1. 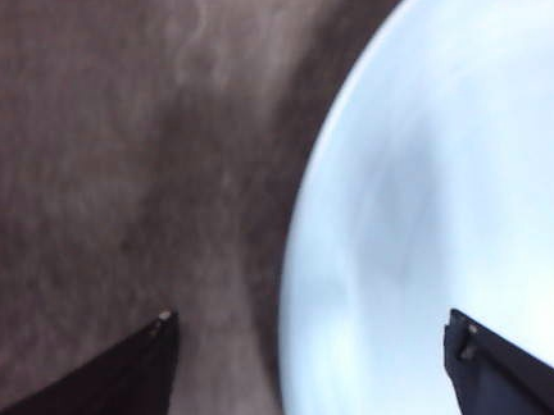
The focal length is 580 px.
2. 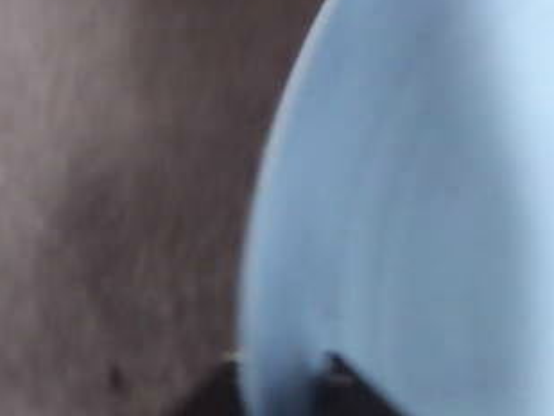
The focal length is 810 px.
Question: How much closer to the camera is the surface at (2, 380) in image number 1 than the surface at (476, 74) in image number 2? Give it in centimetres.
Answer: 2.2 centimeters

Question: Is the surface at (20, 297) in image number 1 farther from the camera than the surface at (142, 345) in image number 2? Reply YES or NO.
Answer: NO

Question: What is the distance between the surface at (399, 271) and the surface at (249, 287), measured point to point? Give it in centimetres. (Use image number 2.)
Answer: 3.0 centimeters

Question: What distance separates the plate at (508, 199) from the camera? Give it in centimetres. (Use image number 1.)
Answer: 15.8 centimeters

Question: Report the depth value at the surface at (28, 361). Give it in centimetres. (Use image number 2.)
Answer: 15.3 centimeters

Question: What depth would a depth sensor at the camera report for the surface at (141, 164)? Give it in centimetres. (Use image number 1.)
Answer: 13.4 centimeters

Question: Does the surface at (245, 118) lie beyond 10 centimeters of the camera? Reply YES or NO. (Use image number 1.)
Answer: YES

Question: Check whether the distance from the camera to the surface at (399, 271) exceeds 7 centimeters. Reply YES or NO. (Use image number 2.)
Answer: YES

